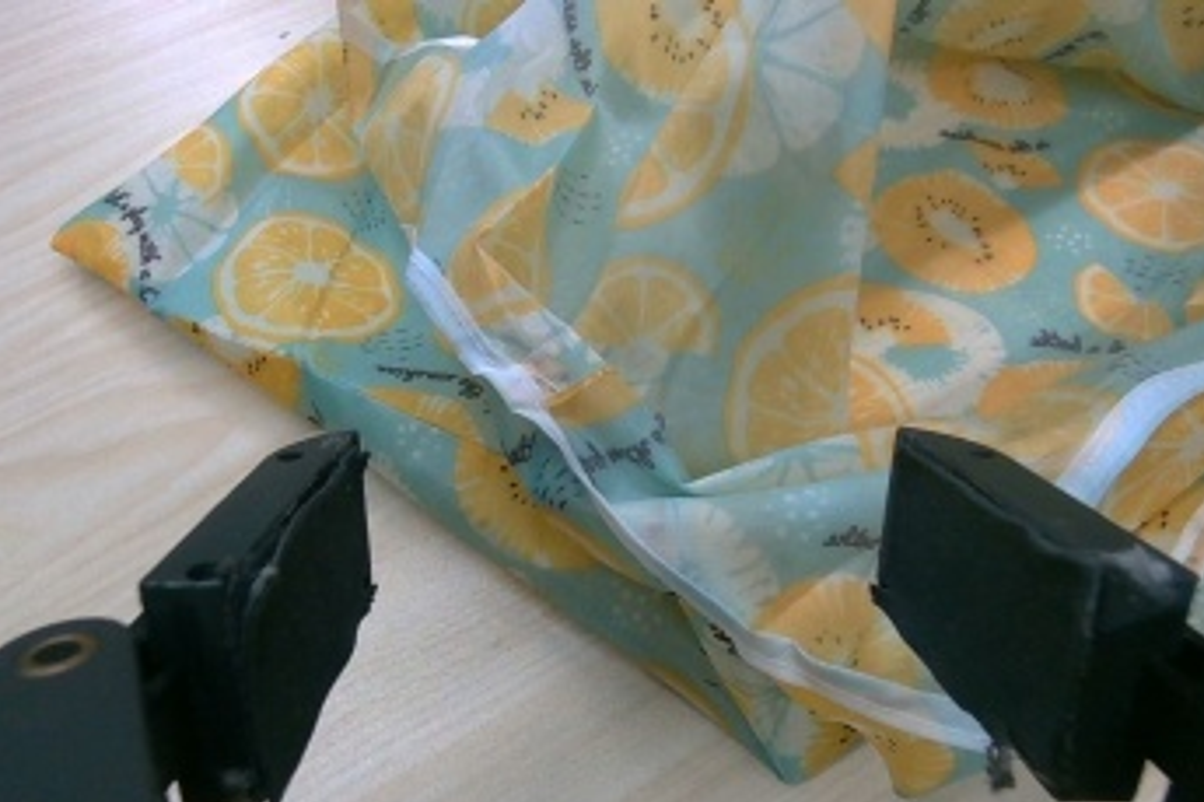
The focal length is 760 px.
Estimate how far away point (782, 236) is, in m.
0.154
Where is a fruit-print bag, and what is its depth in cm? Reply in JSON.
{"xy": [621, 246], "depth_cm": 16.6}
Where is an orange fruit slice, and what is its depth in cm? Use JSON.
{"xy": [306, 285], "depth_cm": 22.7}
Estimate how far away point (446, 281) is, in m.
0.171
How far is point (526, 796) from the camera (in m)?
0.167
